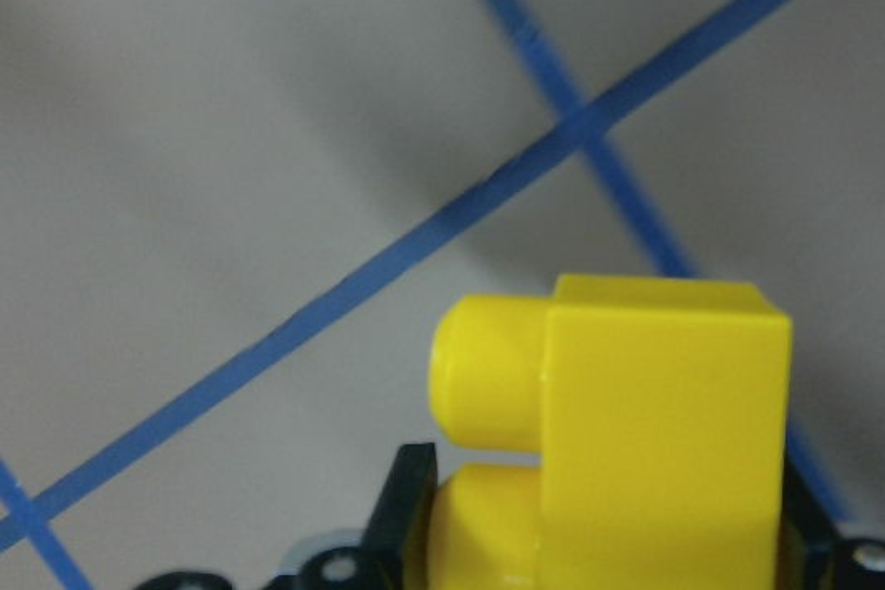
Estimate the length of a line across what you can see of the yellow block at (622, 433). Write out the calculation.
Actual size ~ 5.9 cm
Endpoints: (448, 433), (783, 433)
Size in pixels = 783 - 448 = 335 px
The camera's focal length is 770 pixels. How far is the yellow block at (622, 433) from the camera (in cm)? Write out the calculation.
Depth = focal length * actual size / size in pixels = 770 * 5.9 / 335 = 13.6 cm
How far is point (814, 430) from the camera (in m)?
0.24
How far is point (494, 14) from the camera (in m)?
0.23
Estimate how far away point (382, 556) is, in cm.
11.3
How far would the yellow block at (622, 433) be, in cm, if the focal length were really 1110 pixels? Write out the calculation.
Depth = focal length * actual size / size in pixels = 1110 * 5.9 / 335 = 19.5 cm
